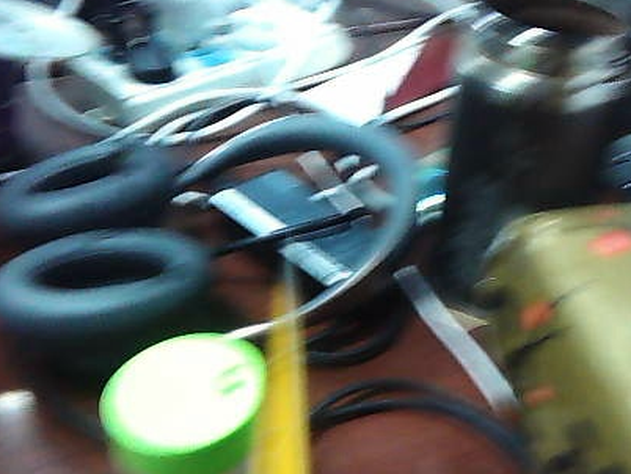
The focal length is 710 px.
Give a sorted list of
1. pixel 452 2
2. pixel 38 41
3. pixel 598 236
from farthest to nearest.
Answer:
1. pixel 452 2
2. pixel 38 41
3. pixel 598 236

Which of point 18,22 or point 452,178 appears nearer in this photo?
point 452,178

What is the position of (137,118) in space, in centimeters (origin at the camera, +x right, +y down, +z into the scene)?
(-12.5, -8.3, 52.0)

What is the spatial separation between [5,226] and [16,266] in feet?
0.136

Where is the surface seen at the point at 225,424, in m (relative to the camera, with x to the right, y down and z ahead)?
(-0.029, 0.060, 0.229)

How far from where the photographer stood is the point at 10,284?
1.096 feet

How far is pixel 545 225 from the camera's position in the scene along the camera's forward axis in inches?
12.05

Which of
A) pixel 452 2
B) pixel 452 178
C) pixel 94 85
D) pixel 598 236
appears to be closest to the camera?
pixel 598 236

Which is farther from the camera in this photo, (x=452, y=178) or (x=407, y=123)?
(x=407, y=123)

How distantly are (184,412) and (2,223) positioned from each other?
0.646 feet

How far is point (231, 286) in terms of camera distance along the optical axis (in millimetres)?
401

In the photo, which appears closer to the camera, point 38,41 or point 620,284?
point 620,284

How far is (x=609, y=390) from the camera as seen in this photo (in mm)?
238

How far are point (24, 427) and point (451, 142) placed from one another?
0.239m

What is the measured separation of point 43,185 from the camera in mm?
403

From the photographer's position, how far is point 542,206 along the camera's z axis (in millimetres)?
326

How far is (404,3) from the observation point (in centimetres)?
72.4

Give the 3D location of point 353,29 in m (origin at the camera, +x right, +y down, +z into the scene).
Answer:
(0.037, -0.198, 0.691)

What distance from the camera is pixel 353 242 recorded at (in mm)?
387

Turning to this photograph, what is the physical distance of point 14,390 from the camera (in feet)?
1.132

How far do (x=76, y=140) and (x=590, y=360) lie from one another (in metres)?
0.403

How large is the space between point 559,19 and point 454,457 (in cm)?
20.3

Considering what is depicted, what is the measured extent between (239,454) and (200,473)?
14mm
